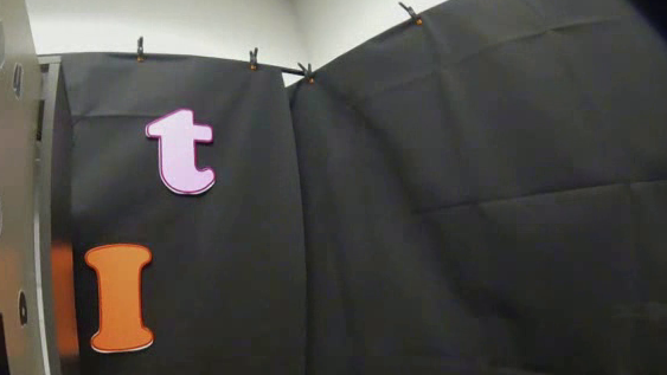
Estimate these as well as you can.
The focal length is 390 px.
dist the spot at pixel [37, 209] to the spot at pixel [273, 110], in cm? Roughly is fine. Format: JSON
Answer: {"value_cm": 93}
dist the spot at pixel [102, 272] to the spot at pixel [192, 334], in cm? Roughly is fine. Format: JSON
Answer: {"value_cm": 30}
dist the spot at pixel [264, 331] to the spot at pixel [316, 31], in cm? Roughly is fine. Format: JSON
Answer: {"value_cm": 149}
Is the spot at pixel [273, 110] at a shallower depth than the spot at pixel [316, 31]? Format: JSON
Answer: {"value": true}
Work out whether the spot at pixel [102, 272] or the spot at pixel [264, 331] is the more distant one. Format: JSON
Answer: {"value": "spot at pixel [264, 331]"}
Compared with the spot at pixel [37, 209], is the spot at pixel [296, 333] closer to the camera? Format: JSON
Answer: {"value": false}
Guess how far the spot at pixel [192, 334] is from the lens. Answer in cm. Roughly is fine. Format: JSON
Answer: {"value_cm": 86}
